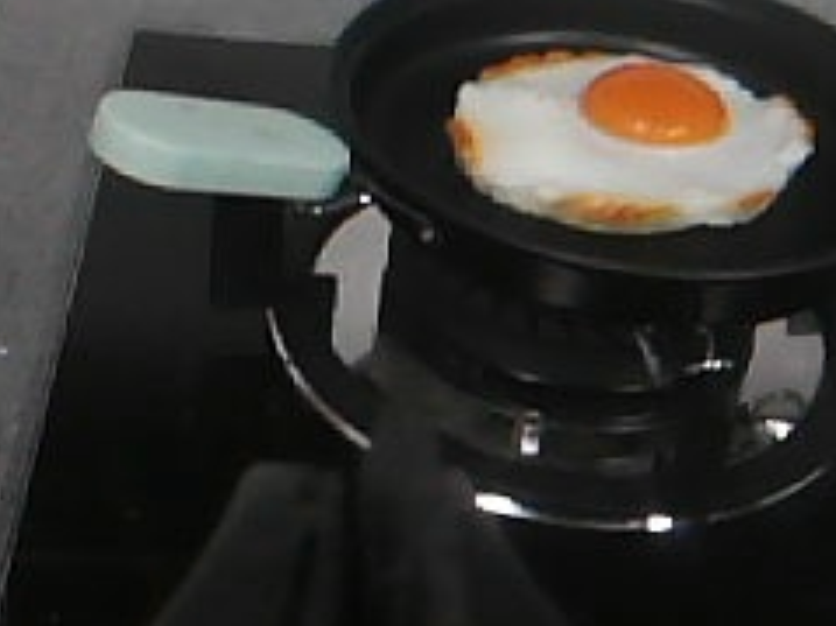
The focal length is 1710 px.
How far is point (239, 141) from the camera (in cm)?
38.6
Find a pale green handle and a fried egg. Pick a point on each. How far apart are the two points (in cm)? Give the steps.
Pale green handle: pixel (197, 145), depth ≈ 37.6 cm
Fried egg: pixel (631, 145), depth ≈ 47.0 cm
Difference across the image ≈ 10.9 cm
Depth difference = 47.0 - 37.6 = 9.4 cm
Straight-line distance = sqrt(difference across the image^2 + depth difference^2) = sqrt(10.9^2 + 9.4^2) = 14.4 cm
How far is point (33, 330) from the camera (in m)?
0.498
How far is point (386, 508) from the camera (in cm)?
11.7
